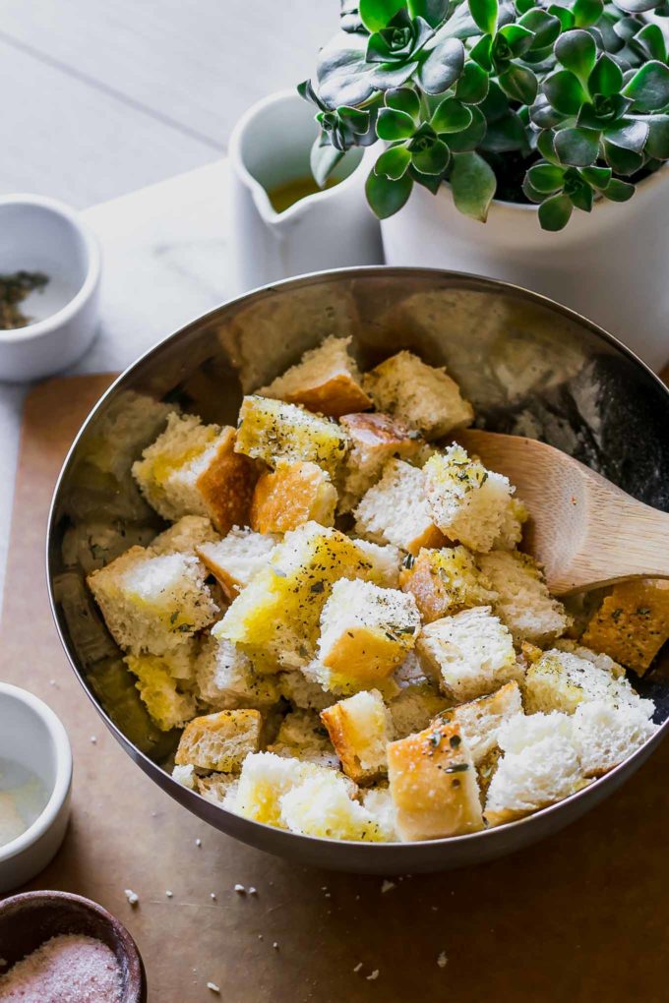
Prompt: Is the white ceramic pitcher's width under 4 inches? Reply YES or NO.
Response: YES

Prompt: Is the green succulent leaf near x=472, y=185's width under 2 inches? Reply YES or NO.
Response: YES

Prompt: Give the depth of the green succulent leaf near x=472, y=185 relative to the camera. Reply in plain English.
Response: I'd estimate 28.6 inches.

